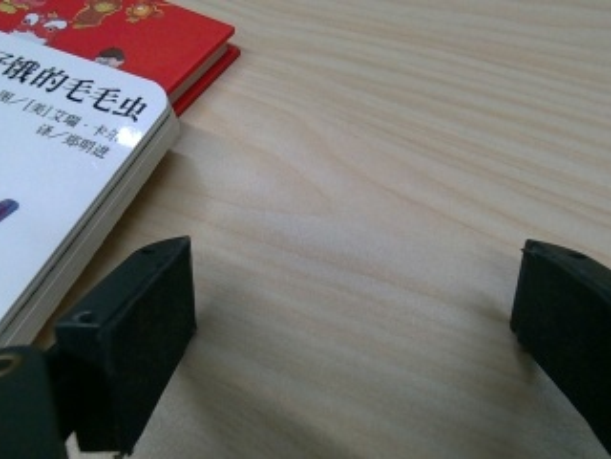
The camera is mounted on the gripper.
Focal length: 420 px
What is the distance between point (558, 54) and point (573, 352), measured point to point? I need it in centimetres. The distance from point (558, 54) to point (573, 352) is 12.5 cm.
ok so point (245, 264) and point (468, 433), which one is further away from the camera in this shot Between point (245, 264) and point (468, 433), the one lying at greater depth is point (245, 264).
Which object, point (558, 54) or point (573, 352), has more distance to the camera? Of point (558, 54) and point (573, 352), the more distant from the viewpoint is point (558, 54).
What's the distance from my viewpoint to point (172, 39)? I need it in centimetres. Relative to the camera, point (172, 39) sits at a depth of 13.8 cm.
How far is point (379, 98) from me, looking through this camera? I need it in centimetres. In camera coordinates, point (379, 98) has a depth of 13.9 cm.
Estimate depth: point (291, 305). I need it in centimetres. Point (291, 305) is at a depth of 10.4 cm.
